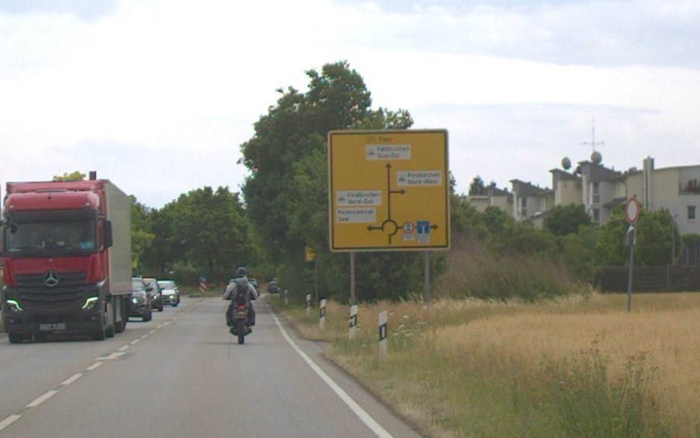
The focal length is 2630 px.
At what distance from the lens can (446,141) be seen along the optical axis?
253 feet

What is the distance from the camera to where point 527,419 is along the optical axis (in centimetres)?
2436

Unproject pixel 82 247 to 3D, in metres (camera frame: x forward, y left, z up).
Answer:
(64.57, 6.58, -0.70)

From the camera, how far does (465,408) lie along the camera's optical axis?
27.7m

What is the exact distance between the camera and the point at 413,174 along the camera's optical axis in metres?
77.1

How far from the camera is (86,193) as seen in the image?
6492 cm

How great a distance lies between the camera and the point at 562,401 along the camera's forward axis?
25.1m

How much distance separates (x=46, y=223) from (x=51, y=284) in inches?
94.6

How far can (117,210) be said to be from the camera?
6495 cm

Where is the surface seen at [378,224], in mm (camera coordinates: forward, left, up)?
(77053, -826, -168)

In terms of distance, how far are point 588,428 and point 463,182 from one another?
182 feet

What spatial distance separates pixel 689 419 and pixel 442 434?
4391mm

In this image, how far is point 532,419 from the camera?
25197 mm

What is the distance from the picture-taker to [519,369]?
3078cm

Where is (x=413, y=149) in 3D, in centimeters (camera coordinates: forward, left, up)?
(7711, -185, 201)
